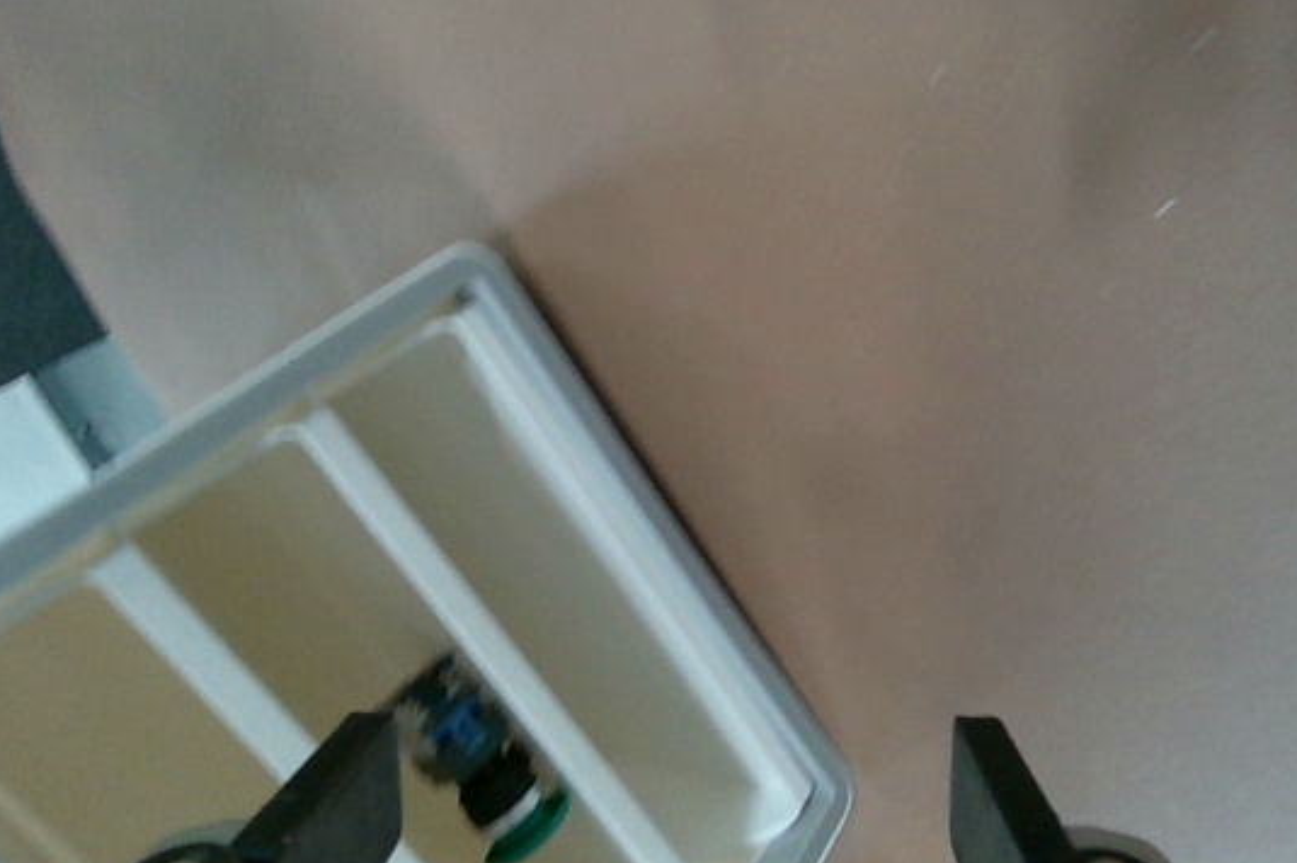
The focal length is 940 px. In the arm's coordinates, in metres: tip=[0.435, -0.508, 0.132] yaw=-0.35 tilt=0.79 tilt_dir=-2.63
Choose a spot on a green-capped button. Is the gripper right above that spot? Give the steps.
Green-capped button: at (510, 820)
Where the gripper would land: (975, 374)
Error right in the picture ≈ -0.115 m
Error up in the picture ≈ -0.185 m
Picture right, in the arm's axes = (cos(yaw), sin(yaw)) = (cos(-0.35), sin(-0.35)) = (0.939, -0.343)
Picture up, in the arm's axes = (-sin(yaw), cos(yaw)) = (0.343, 0.939)
Move = error right × picture right + error up × picture up = -0.115 × (0.939, -0.343) + (-0.185) × (0.343, 0.939) = (-0.171, -0.134) m
Goal = tip + move = (0.435, -0.508) + (-0.171, -0.134) = (0.264, -0.642) m
Distance to move = √((-0.171)² + (-0.134)²) = 0.217 m
Lined up (within 0.02 m)? 0.217 ≥ 0.02, so no
